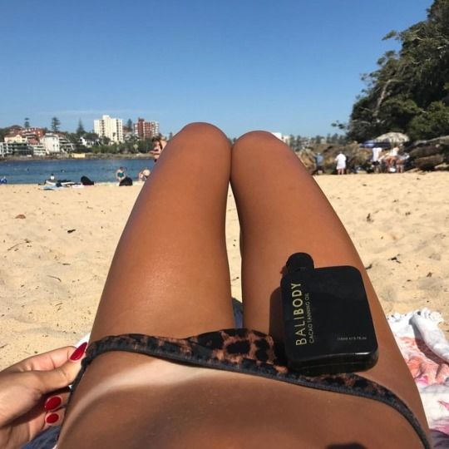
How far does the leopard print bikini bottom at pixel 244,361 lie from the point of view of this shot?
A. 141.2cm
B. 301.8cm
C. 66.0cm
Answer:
C
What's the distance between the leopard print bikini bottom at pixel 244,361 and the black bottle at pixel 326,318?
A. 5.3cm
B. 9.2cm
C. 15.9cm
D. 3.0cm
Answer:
B
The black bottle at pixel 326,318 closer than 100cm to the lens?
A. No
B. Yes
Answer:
B
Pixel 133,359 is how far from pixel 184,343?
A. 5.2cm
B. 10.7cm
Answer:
A
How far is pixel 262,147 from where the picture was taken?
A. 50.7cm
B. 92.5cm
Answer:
B
